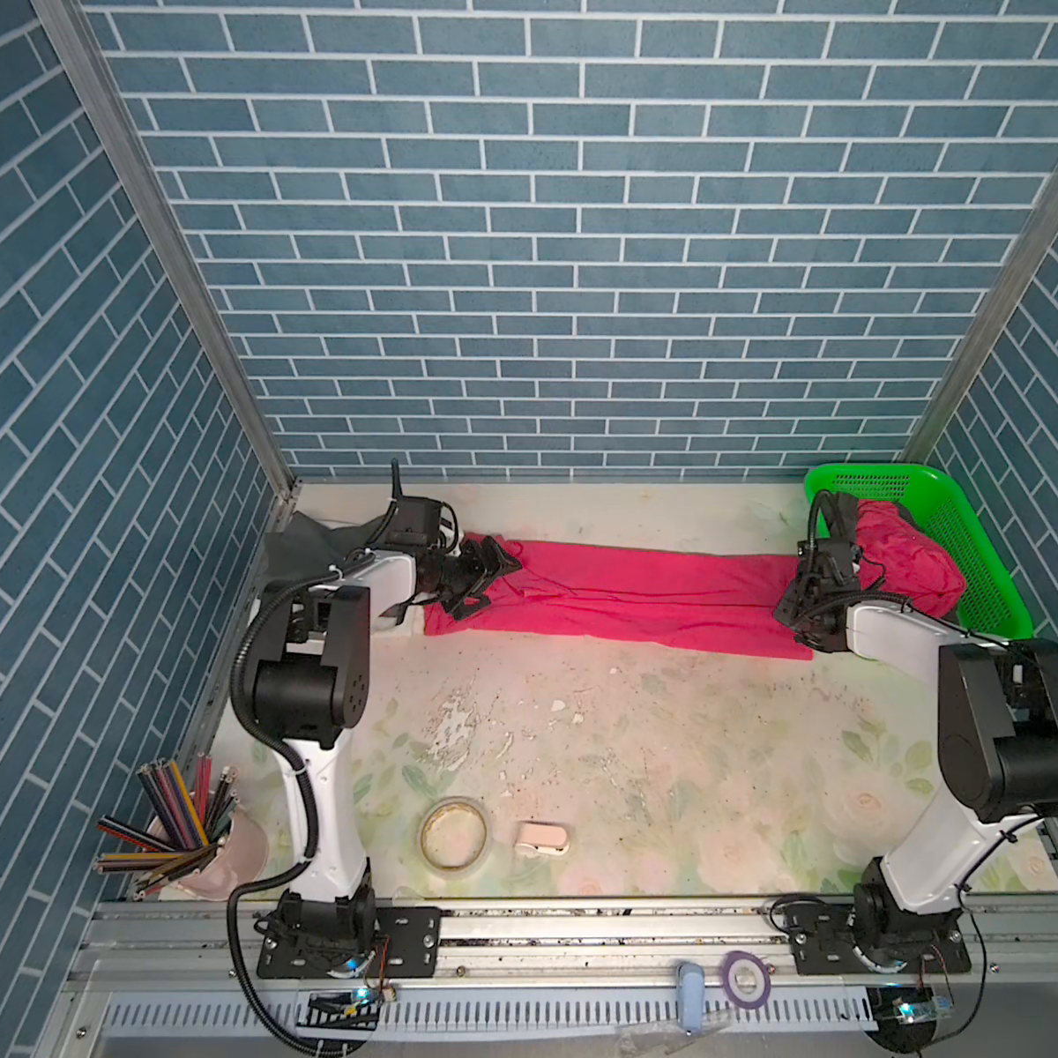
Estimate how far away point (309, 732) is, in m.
0.568
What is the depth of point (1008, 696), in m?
0.548
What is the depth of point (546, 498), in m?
1.220
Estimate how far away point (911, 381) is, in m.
1.113
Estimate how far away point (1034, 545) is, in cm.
92.6
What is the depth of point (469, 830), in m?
0.838
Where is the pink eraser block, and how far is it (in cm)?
(533, 833), 80.7 cm
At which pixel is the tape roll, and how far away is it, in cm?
(454, 833), 83.5 cm
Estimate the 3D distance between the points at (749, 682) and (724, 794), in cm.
17.6
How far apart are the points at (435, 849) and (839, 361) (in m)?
0.956
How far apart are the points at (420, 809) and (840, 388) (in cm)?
94.0
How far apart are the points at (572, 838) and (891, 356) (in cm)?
89.5
